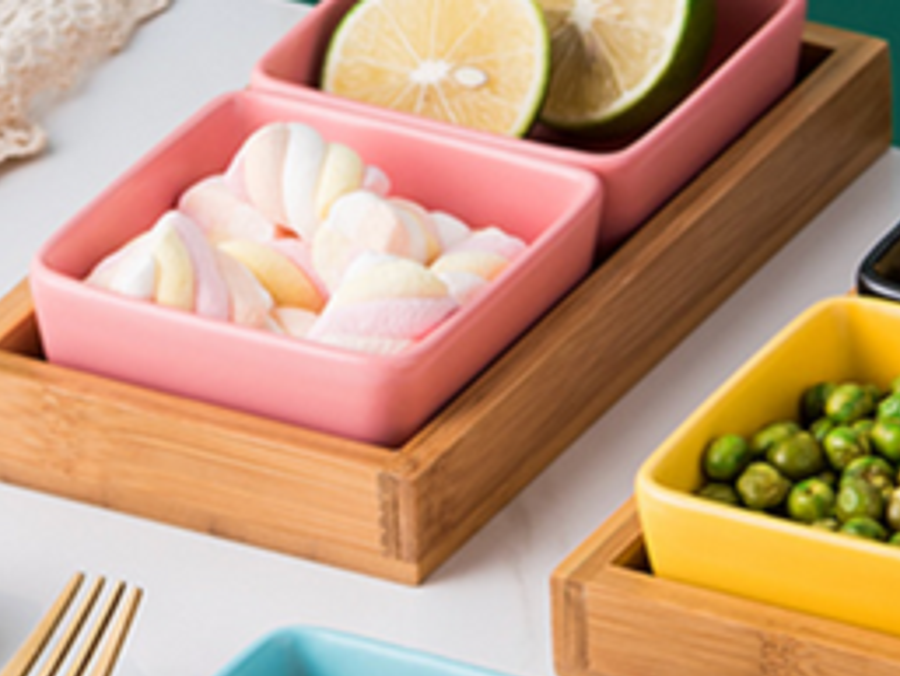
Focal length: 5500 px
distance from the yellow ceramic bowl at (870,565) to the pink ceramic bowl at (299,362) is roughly 0.15 m
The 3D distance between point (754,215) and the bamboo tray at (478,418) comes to 0.13 m.
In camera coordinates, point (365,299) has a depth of 1.26 m.
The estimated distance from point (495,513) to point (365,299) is 0.06 m.
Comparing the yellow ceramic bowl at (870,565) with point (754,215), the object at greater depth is point (754,215).
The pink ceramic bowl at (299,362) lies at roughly 1.25 m from the camera.
